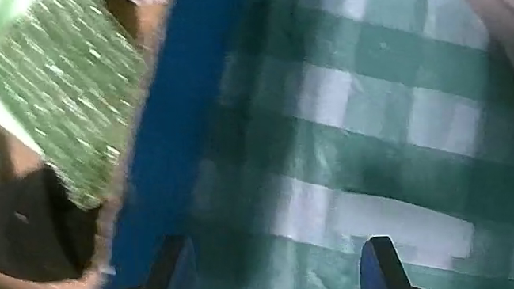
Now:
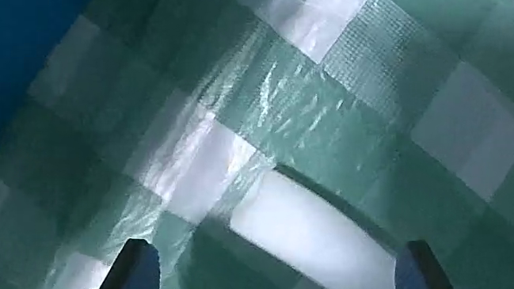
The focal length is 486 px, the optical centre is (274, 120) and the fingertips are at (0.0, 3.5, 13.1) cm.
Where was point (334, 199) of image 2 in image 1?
[385, 194]
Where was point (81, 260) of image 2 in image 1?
out of view
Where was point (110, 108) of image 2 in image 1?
[242, 200]
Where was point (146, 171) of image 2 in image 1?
[276, 226]
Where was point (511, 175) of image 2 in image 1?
[479, 135]
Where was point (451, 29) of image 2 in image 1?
[404, 74]
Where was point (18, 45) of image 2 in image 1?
[182, 188]
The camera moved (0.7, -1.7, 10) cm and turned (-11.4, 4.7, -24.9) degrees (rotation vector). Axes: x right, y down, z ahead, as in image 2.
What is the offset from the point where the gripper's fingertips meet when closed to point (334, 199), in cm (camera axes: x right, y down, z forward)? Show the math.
In image 1: (385, 194)
Lens distortion: small
Without the rotation = (385, 194) rotated by (11.4, -4.7, 24.9) degrees = (324, 129)
Shift in y = 129 − 199 = -70 px
Pixels from centre = 129 − 120 = 9 px
Depth = (focal length × move down − pixels from centre × move ahead) ÷ shift = (486 × (-1.7) − 9 × 10) ÷ (-70) = (-826.2 − 90) ÷ (-70) = -916.2 ÷ (-70) = 13.1 cm
Right of the camera = (x − centre x) × depth ÷ focal length = (334 − 274) × 13.1 ÷ 486 = 1.6 cm
Down from the camera = (y − centre y) × depth ÷ focal length = (199 − 120) × 13.1 ÷ 486 = 2.1 cm
Offset = (right, down, depth) − fingertips = (1.6, 2.1, 13.1) − (0.0, 3.5, 13.1) = (1.6, -1.4, 0.0) cm
Between the fingers? maybe
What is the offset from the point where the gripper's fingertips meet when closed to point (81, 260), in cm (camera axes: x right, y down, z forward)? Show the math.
In image 1: out of view, so can't triangulate
Depth by eye ≈ 13.9 cm
Right of the camera ≈ -6.0 cm
Down from the camera ≈ 4.3 cm
Offset = (right, down, depth) − fingertips = (-6.0, 4.3, 13.9) − (0.0, 3.5, 13.1) = (-6.0, 0.8, 0.8) cm
Between the fingers? no
